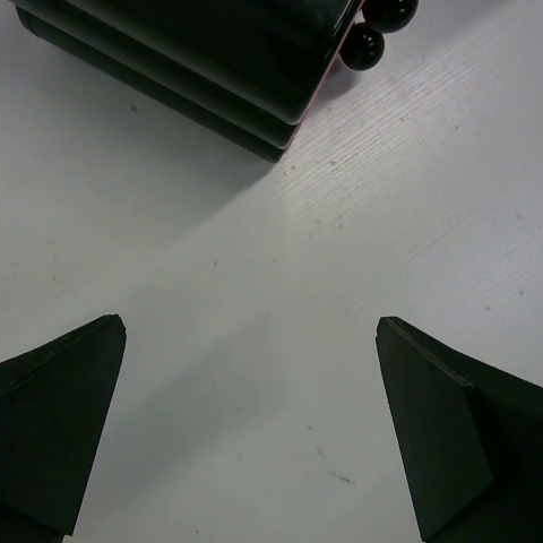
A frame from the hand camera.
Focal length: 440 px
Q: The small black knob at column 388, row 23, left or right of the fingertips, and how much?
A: Right by 7.3 cm.
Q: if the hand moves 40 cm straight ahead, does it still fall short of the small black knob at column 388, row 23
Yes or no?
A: No.
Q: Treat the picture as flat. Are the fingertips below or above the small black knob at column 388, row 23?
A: Below.
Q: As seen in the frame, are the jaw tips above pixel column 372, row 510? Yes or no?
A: Yes.
